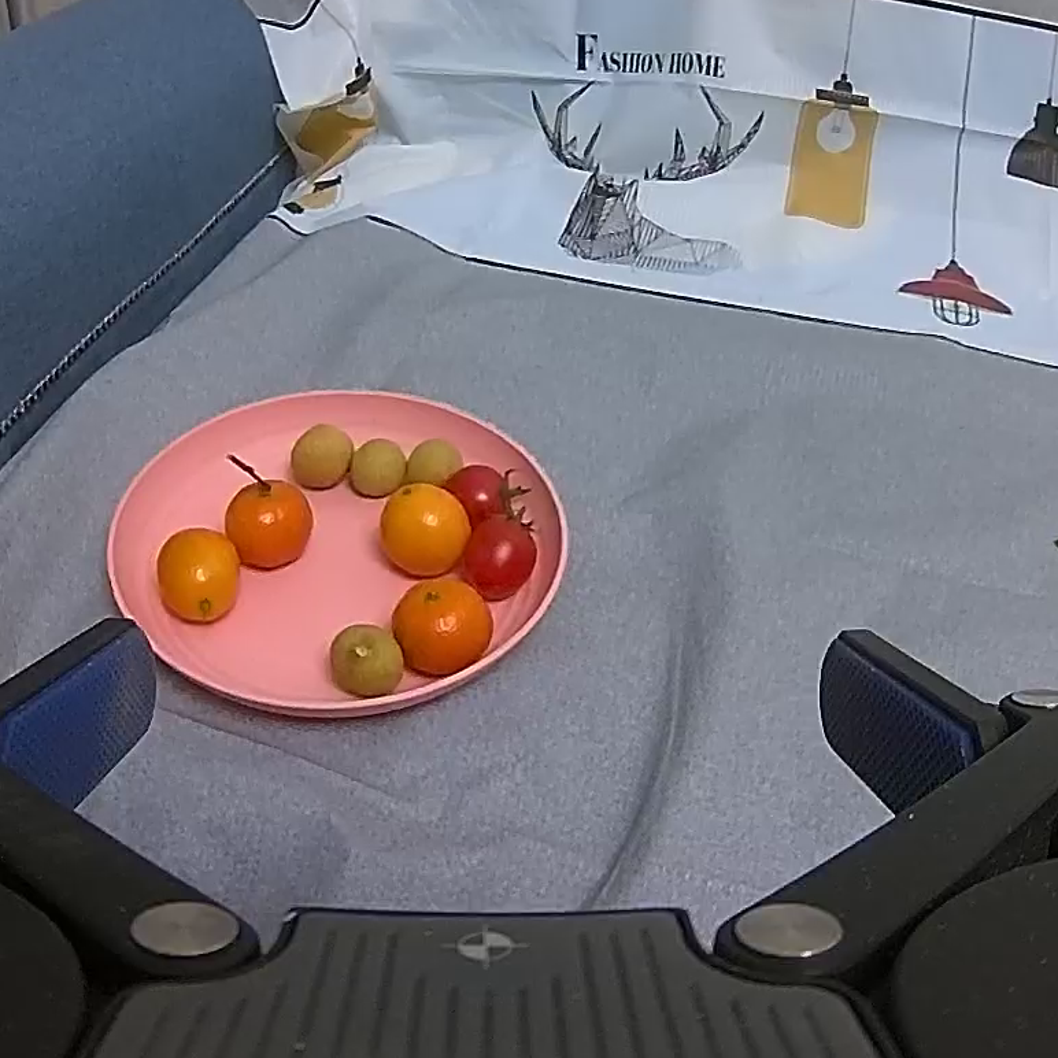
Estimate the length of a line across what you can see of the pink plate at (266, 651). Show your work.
Real span ≈ 19.7 cm
Edges: (107, 554), (565, 554)
Apparent span = 565 - 107 = 458 px
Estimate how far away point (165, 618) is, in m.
0.41
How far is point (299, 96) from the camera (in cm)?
70.9
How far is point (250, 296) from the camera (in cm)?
60.3
